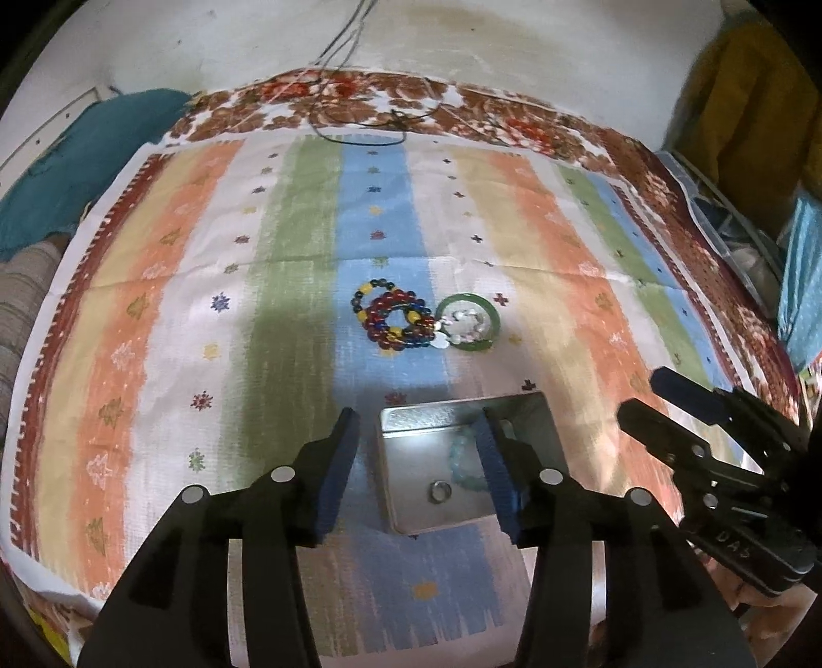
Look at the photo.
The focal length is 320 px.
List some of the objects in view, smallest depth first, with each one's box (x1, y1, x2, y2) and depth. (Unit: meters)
1. silver ring: [428, 480, 452, 505], 0.250 m
2. metal tray: [379, 392, 568, 535], 0.270 m
3. red bead bracelet: [351, 279, 435, 351], 0.333 m
4. green jade bangle: [435, 293, 500, 351], 0.339 m

